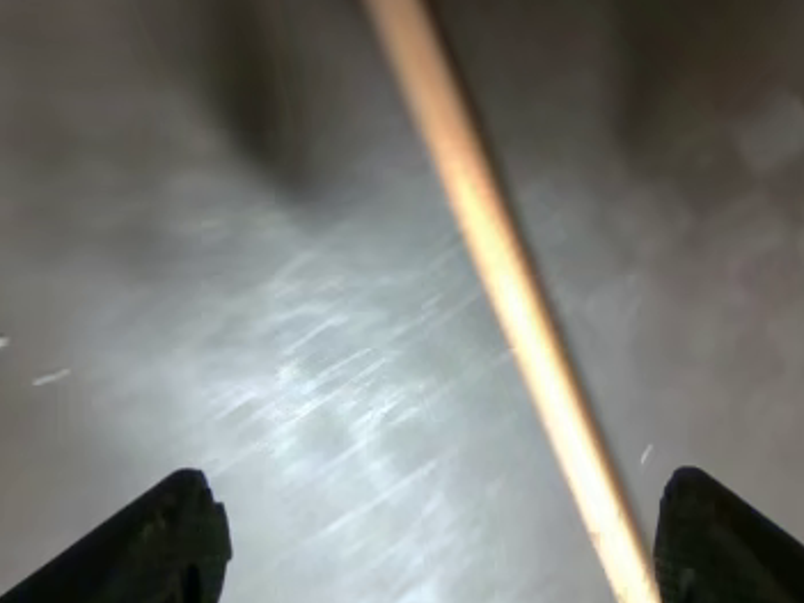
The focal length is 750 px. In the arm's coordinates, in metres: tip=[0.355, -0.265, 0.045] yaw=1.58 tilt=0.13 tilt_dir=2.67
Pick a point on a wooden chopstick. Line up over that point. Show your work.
Wooden chopstick: at (468, 205)
Going straight down, the gripper lands at: (409, 344)
Error right in the image ≈ 0.010 m
Error up in the image ≈ 0.027 m
Image right, in the arm's axes = (cos(yaw), sin(yaw)) = (cos(1.58), sin(1.58)) = (-0.009, 1.000)
Image up, in the arm's axes = (-sin(yaw), cos(yaw)) = (-1.000, -0.009)
Move = error right * image right + error up * image up = 0.010 * (-0.009, 1.000) + 0.027 * (-1.000, -0.009) = (-0.027, 0.010) m
Goal = tip + move = (0.355, -0.265) + (-0.027, 0.010) = (0.328, -0.255) m
Length of the move = sqrt((-0.027)^2 + 0.010^2) = 0.029 m
Lined up before moving (within 0.02 m)? 0.029 >= 0.02, so no
